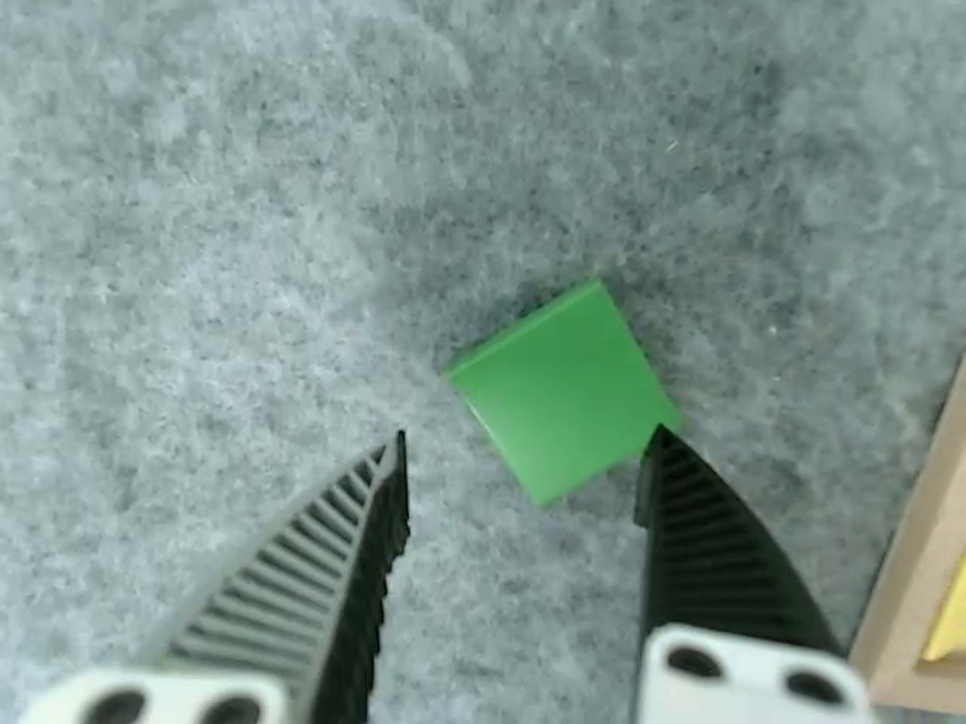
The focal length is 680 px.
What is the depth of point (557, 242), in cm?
13.8
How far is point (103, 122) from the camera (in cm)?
12.9
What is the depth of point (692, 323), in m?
0.143
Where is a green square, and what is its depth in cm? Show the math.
Pixel: (562, 388)
Endpoints: (492, 438), (640, 350)
Span in pixels = sqrt((640 - 492)**2 + (438 - 350)**2) = 172 px
Actual span ~ 3.5 cm
Depth = focal length * actual span / span in pixels = 680 * 3.5 / 172 = 13.8 cm
